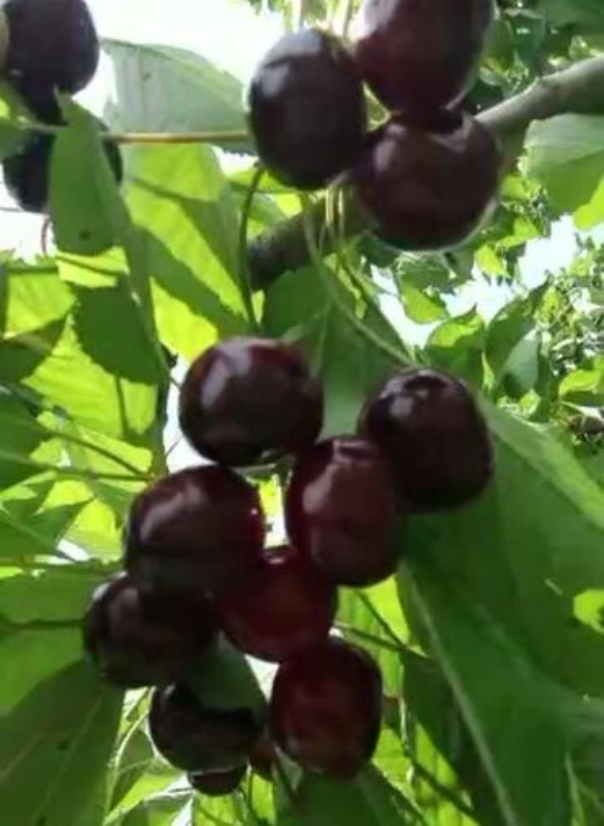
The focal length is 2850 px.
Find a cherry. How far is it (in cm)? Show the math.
Position in the image: (307, 110)
Opposite edges: (307, 30), (307, 188)
Size in pixels = 188 - 30 = 158 px
Actual size ≈ 2.7 cm
Depth = focal length · actual size / size in pixels = 2850 · 2.7 / 158 = 48.7 cm
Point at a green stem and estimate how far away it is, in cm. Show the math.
Position in the image: (151, 136)
Opposite edges: (18, 124), (248, 139)
Size in pixels = √((248 - 18)² + (139 - 124)²) = 230 px
Actual size ≈ 4.2 cm
Depth = focal length · actual size / size in pixels = 2850 · 4.2 / 230 = 52.0 cm
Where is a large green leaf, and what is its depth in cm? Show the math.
Position in the image: (188, 244)
Opposite edges: (170, 147), (206, 345)
Size in pixels = √((206 - 170)² + (345 - 147)²) = 201 px
Actual size ≈ 3.6 cm
Depth = focal length · actual size / size in pixels = 2850 · 3.6 / 201 = 51.0 cm
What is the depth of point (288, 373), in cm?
47.3
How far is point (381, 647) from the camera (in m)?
0.523
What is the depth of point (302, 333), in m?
0.507
